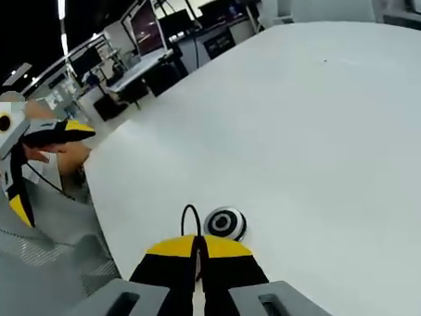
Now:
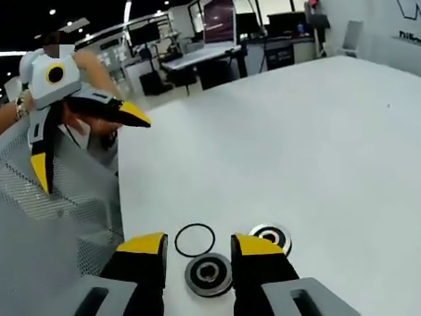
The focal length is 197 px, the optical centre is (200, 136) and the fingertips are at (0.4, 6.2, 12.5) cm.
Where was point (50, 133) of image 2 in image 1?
[18, 176]
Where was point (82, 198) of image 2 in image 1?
[75, 239]
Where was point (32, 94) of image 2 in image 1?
out of view
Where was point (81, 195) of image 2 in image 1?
[73, 235]
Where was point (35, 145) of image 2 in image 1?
[10, 191]
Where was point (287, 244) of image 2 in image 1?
[239, 223]
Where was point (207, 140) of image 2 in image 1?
[163, 146]
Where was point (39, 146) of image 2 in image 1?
[13, 191]
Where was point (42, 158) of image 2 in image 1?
[18, 200]
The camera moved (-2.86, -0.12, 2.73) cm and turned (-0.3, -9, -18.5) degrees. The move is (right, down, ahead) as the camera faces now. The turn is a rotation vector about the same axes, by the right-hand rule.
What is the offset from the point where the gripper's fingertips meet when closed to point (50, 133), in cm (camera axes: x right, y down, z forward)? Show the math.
Match in image 1: (18, 176)
Lens distortion: too large to triangulate
Depth ~ 20.1 cm
Right of the camera ~ -19.3 cm
Down from the camera ~ -0.3 cm
Offset = (right, down, depth) - fingertips = (-19.3, -0.3, 20.1) - (0.4, 6.2, 12.5) = (-19.7, -6.5, 7.6) cm
Is that point where the fingertips would close? no
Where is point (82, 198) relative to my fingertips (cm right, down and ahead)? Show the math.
Match in image 1: (75, 239)
Lens distortion: too large to triangulate
Depth ~ 22.6 cm
Right of the camera ~ -16.2 cm
Down from the camera ~ 8.6 cm
Offset = (right, down, depth) - fingertips = (-16.2, 8.6, 22.6) - (0.4, 6.2, 12.5) = (-16.6, 2.4, 10.1) cm
Is that point where the fingertips would close? no
